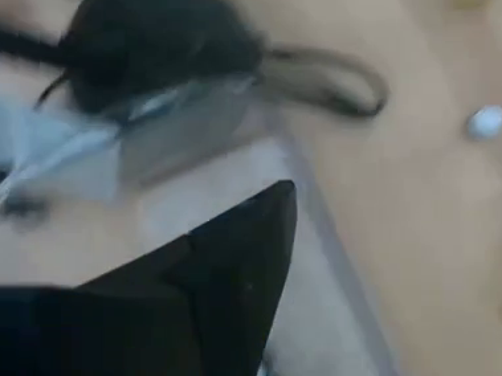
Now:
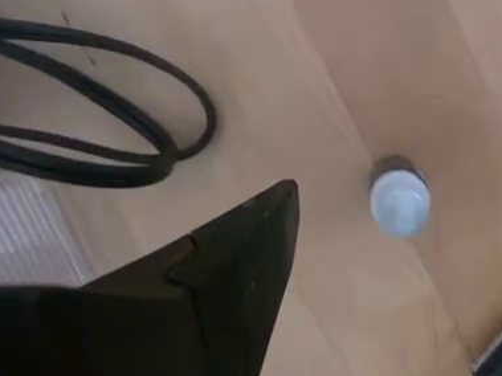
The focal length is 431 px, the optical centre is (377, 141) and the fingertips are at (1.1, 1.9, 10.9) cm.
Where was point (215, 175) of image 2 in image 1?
[381, 128]
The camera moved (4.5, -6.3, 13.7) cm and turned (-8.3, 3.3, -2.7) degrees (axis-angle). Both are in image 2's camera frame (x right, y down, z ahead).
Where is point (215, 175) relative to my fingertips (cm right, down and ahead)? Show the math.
Match in image 1: (381, 128)
Lens distortion: small
Without the rotation = (381, 128) rotated by (8.3, -3.3, 2.7) degrees = (358, 64)
Disparity in x = 358 - 215 = 143 px
Pixels from centre = 358 - 377 = -19 px
Depth = (focal length · move right - pixels from centre · move ahead) / disparity = (431 · 4.5 - (-19) · 13.7) / 143 = (1939.5 - (-260.3)) / 143 = 2199.8 / 143 = 15.4 cm
Right of the camera = (x - centre x) · depth / focal length = (215 - 377) · 15.4 / 431 = -5.8 cm
Down from the camera = (y - centre y) · depth / focal length = (175 - 141) · 15.4 / 431 = 1.2 cm
Offset = (right, down, depth) - fingertips = (-5.8, 1.2, 15.4) - (1.1, 1.9, 10.9) = (-6.9, -0.7, 4.5) cm
Would the fingertips close on that exact spot? no
